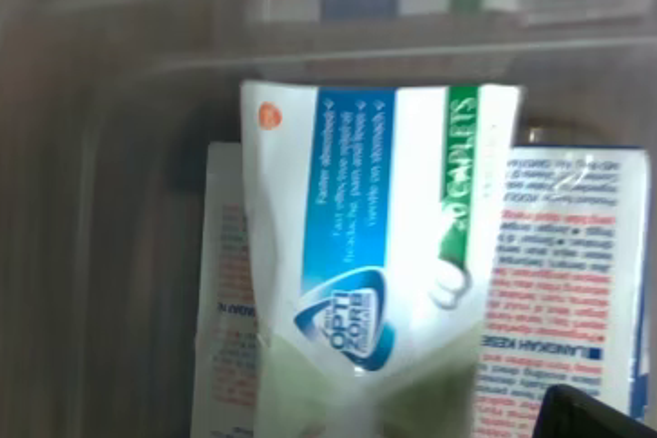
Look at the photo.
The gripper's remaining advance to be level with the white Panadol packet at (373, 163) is 31 mm.
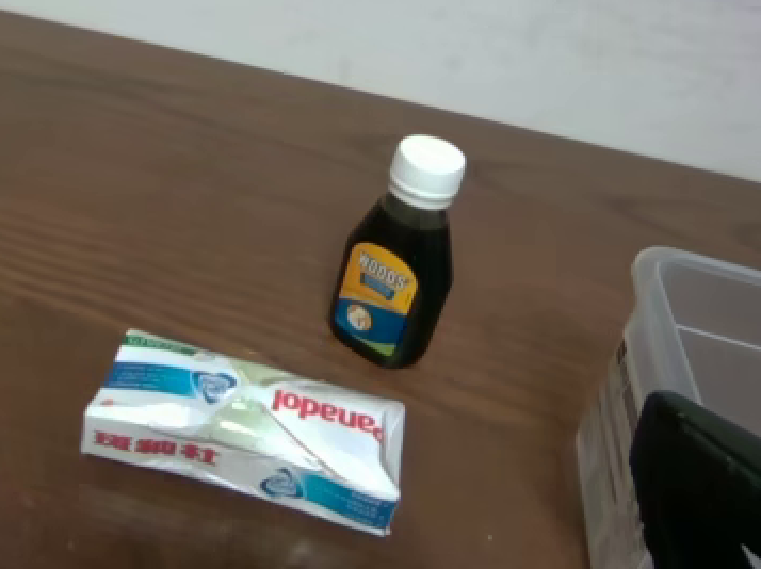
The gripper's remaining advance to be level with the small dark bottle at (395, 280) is 193 mm.
